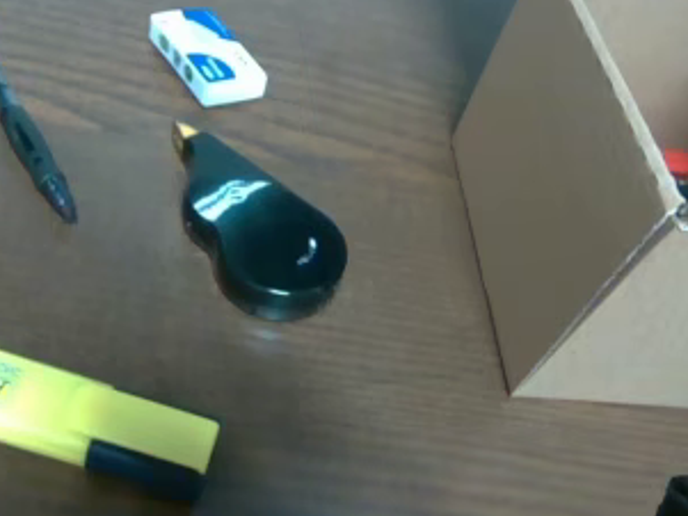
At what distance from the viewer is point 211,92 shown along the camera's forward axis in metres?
0.310

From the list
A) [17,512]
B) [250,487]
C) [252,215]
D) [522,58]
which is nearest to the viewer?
[17,512]

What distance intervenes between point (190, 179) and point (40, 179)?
2.12 inches

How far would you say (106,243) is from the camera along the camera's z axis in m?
0.261

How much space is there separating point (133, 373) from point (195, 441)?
38mm

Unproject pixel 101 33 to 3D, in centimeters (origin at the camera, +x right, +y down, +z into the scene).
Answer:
(-11.1, -10.3, 33.4)

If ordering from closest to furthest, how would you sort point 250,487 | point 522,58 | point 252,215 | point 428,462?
point 250,487 < point 428,462 < point 252,215 < point 522,58

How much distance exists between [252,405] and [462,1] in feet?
0.968

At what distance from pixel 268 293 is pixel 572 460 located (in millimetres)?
118

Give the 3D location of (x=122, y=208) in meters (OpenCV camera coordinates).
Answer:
(-0.083, -0.018, 0.273)

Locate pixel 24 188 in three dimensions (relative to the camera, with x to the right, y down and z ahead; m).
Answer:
(-0.118, -0.026, 0.267)

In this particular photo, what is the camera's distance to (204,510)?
213 mm

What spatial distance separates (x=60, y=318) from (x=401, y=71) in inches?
8.41

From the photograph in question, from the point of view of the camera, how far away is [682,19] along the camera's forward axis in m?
0.303

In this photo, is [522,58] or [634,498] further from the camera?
[522,58]

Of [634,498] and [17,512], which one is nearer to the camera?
[17,512]

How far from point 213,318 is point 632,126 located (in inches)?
5.70

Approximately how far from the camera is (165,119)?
0.309 m

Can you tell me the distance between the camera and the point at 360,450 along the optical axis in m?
0.238

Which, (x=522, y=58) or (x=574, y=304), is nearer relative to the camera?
(x=574, y=304)

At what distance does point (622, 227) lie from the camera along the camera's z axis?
0.213 metres

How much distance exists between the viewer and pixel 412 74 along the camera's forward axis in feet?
1.230

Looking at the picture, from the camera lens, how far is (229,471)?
222mm
